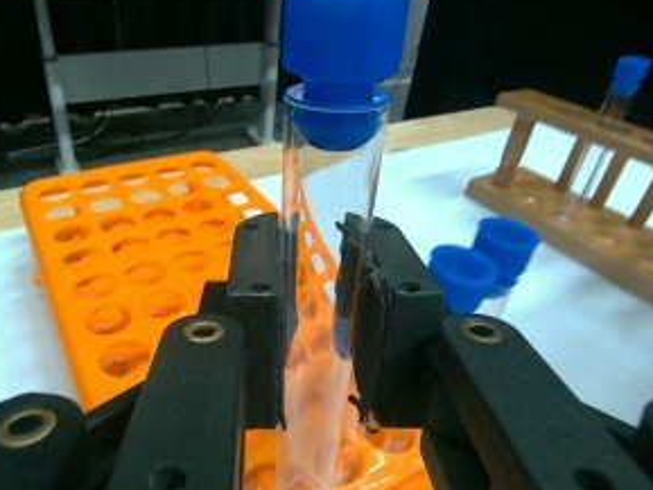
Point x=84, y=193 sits 26.2 centimeters from the camera.
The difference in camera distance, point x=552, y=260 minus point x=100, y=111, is -161.0 centimeters.
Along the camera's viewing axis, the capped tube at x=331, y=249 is 6.8 centimeters out.
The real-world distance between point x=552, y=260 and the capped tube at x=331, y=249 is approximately 32.5 centimeters.
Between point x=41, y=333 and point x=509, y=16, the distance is 135.5 centimeters.
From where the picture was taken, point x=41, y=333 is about 23.5 centimeters away.
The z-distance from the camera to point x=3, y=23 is 160.8 centimeters.
